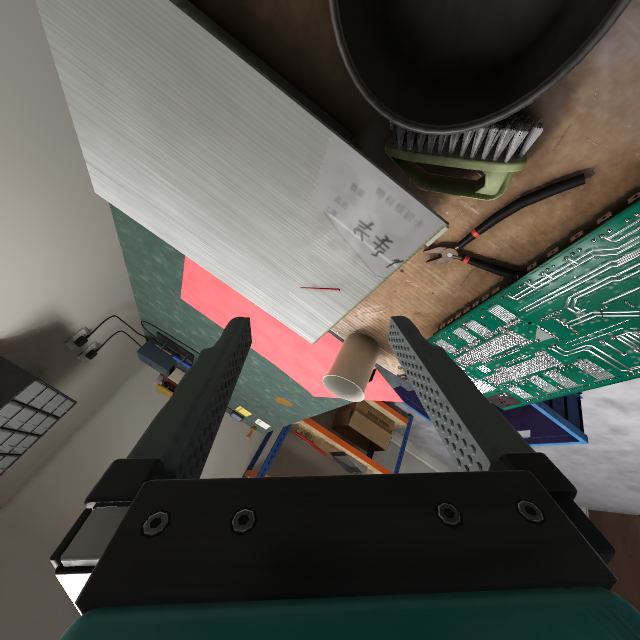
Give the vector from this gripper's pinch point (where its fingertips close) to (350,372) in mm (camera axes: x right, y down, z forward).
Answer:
(51, 84, 314)

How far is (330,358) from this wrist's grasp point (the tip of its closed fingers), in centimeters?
53.7

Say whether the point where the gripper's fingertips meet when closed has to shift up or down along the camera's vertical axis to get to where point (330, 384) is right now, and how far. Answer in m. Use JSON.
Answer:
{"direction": "down", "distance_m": 0.115}

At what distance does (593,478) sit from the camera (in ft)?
6.10

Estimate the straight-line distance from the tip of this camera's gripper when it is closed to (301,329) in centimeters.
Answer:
28.2

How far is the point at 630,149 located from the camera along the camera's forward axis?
22.1 cm

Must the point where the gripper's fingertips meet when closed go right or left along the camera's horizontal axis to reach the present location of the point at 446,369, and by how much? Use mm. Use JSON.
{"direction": "right", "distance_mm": 50}

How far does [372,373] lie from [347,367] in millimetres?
67

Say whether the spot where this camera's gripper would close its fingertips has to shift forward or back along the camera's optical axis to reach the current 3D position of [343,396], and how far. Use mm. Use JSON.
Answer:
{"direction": "forward", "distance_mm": 364}

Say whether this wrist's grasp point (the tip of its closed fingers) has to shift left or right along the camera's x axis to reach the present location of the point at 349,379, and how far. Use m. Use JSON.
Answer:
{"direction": "right", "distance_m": 0.049}

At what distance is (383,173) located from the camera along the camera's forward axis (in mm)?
226

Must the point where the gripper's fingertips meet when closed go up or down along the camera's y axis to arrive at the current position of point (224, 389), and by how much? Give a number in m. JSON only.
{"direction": "down", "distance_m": 0.022}

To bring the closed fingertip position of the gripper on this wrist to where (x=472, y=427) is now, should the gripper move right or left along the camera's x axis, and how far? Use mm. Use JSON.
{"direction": "right", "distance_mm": 46}

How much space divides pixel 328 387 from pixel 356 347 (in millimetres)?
93

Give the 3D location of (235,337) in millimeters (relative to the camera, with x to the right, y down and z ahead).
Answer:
(-41, 9, 139)

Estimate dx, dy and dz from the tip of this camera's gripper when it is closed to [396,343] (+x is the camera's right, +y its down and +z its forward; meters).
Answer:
(0.041, 0.007, -0.015)

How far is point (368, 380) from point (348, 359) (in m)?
0.05

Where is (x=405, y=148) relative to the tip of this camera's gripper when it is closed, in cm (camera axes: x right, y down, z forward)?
(7.5, -15.7, 8.2)

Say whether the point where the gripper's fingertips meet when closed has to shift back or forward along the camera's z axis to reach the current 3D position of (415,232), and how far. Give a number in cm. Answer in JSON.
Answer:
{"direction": "forward", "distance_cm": 8.2}

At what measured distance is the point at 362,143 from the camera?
0.986ft
